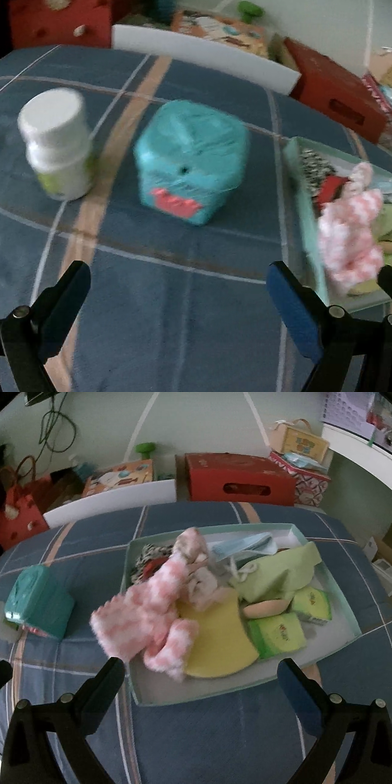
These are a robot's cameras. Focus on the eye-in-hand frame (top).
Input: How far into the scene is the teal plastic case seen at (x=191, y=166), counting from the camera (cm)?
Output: I'd say 15.7 centimetres.
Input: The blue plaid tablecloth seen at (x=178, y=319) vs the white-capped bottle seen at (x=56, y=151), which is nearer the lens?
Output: The white-capped bottle is the nearer one.
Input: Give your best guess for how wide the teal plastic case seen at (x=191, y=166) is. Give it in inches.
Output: I'd say 3.2 inches.
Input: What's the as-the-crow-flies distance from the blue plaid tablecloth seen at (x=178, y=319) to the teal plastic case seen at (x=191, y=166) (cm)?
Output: About 12.5 centimetres, straight-line.
